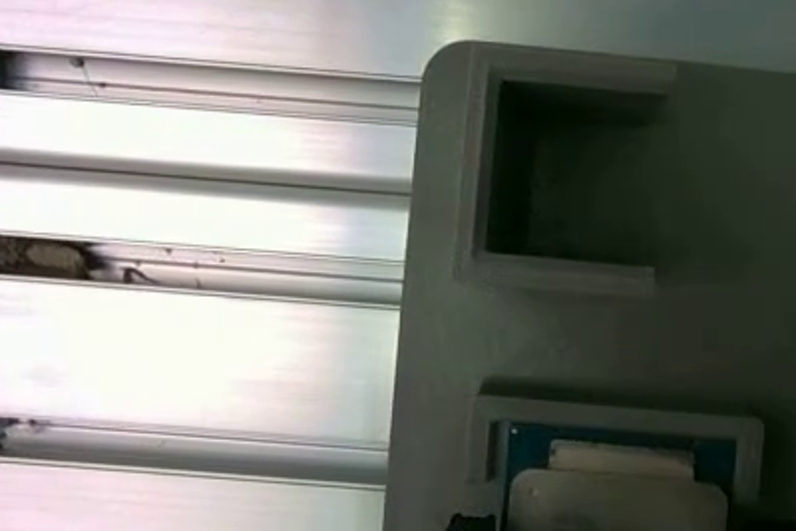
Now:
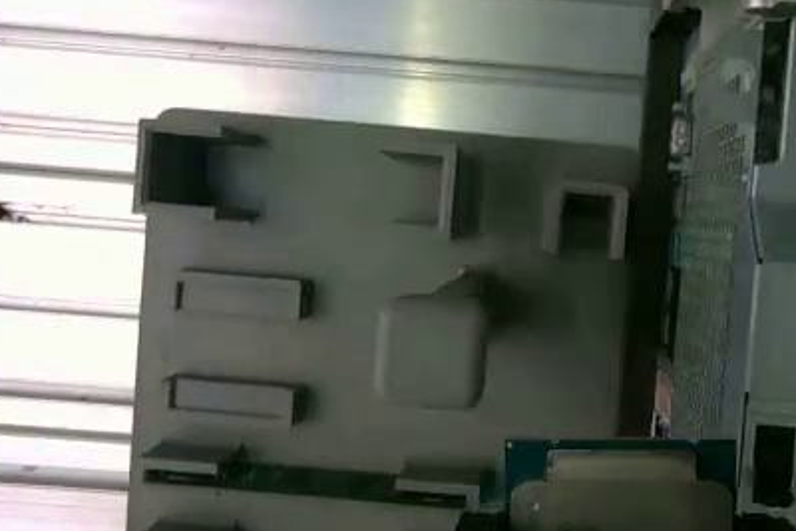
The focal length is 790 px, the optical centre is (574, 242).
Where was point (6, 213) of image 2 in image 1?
[101, 264]
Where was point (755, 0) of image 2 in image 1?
out of view
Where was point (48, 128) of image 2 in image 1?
[190, 87]
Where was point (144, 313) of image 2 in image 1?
[398, 478]
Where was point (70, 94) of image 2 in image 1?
[237, 16]
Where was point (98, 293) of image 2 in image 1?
[293, 430]
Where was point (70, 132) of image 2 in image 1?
[236, 96]
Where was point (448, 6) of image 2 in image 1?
out of view
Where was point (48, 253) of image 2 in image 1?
[189, 348]
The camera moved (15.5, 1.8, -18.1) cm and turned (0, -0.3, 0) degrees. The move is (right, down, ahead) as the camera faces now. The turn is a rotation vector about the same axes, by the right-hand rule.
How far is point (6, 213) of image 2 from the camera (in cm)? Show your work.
Same point in image 1: (101, 264)
Lens distortion: too large to triangulate
Estimated depth ≈ 35.3 cm
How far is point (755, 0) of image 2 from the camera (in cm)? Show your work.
Same point in image 1: out of view, so can't triangulate
Estimated depth ≈ 19.6 cm
